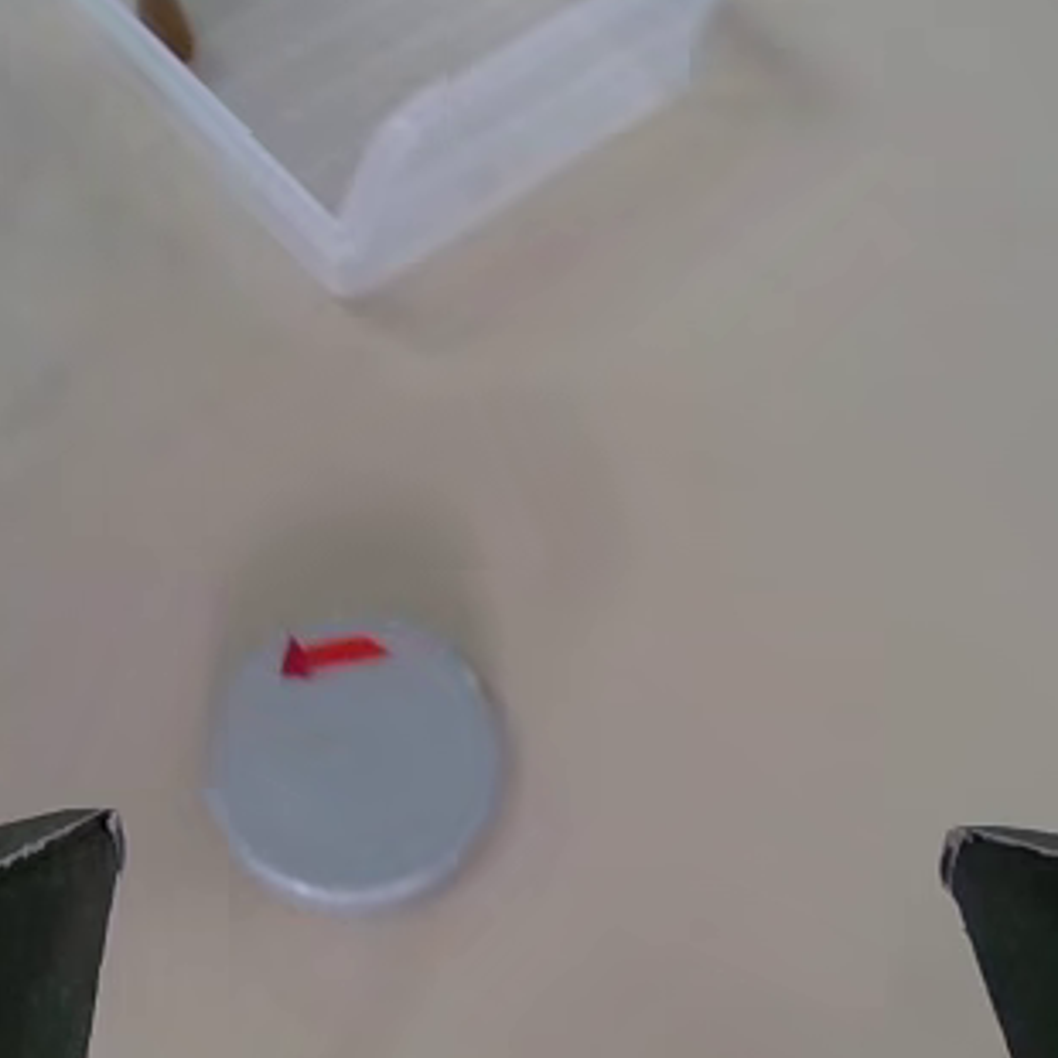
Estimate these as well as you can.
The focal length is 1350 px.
The true width of the lid at pixel (349, 755) is 52 mm.
In camera coordinates, the lid at pixel (349, 755) has a depth of 234 mm.
